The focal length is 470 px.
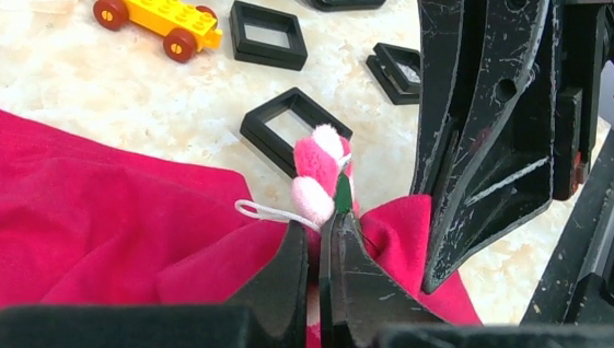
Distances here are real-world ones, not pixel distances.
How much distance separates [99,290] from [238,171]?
0.140 m

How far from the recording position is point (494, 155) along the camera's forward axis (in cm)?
19.2

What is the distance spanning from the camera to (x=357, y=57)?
0.530m

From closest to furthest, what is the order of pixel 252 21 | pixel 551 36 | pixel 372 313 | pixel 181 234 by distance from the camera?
pixel 372 313 < pixel 551 36 < pixel 181 234 < pixel 252 21

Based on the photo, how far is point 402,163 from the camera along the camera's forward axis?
0.442 m

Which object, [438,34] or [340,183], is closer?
[340,183]

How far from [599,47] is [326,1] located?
41.5 cm

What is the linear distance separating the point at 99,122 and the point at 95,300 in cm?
14.9

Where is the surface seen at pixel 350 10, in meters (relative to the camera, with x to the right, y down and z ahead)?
(0.056, -0.208, 0.595)

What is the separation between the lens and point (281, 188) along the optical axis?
371 mm

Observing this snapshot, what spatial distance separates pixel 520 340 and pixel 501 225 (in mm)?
178

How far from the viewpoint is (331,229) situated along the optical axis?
0.429 ft

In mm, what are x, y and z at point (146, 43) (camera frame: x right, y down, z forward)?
(-143, -116, 423)

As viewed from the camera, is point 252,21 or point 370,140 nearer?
point 370,140

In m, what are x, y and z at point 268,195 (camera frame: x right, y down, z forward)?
(-0.029, 0.016, 0.363)

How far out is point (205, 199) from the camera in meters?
0.297

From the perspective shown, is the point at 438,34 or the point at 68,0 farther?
the point at 68,0

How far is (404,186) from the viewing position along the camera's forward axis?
424 millimetres

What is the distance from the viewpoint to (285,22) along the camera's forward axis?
1.645 feet

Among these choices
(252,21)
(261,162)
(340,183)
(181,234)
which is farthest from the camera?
(252,21)

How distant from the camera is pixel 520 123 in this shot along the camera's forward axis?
0.195 meters

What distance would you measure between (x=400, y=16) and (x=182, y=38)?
0.339m

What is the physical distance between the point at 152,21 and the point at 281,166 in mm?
175
